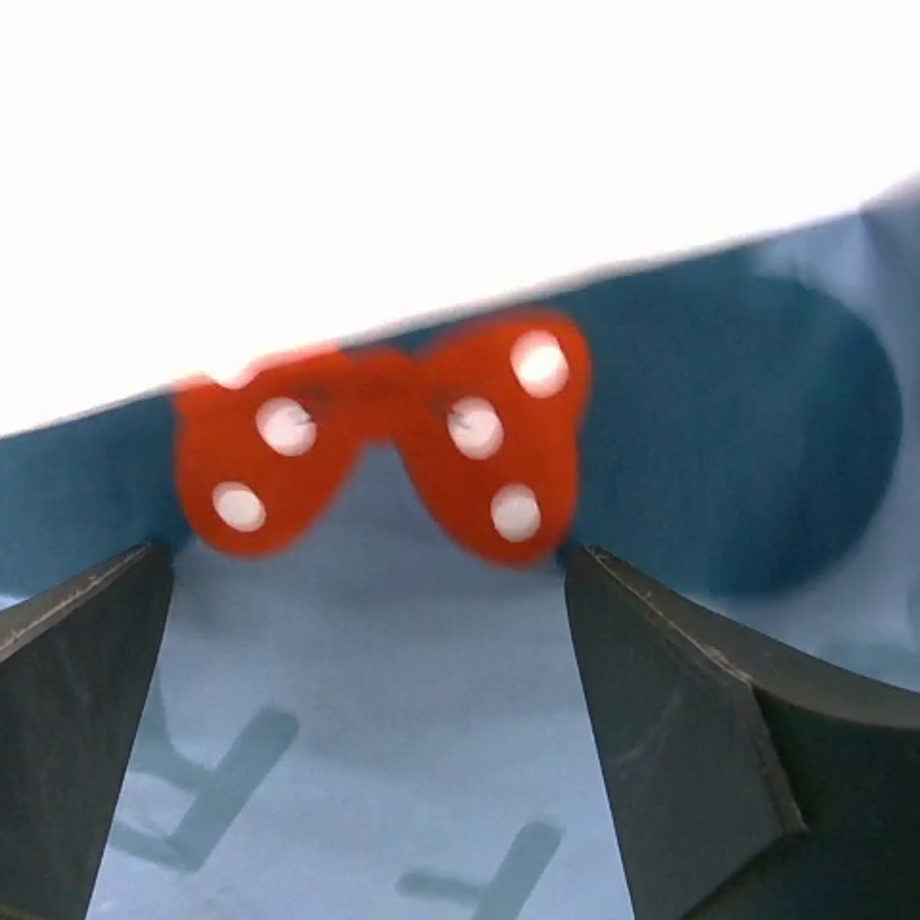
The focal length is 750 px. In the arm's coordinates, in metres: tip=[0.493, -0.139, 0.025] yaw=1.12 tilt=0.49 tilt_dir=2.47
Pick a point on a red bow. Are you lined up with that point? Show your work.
Red bow: pixel (384, 430)
Where the gripper would land: (367, 556)
Error right in the image ~ 0.003 m
Error up in the image ~ 0.028 m
Image right, in the arm's axes = (cos(yaw), sin(yaw)) = (cos(1.12), sin(1.12)) = (0.436, 0.900)
Image up, in the arm's axes = (-sin(yaw), cos(yaw)) = (-0.900, 0.436)
Move = error right * image right + error up * image up = 0.003 * (0.436, 0.900) + 0.028 * (-0.900, 0.436) = (-0.024, 0.015) m
Goal = tip + move = (0.493, -0.139) + (-0.024, 0.015) = (0.469, -0.124) m
Distance to move = sqrt((-0.024)**2 + 0.015**2) = 0.028 m
Lined up (within 0.02 m)? 0.028 >= 0.02, so no
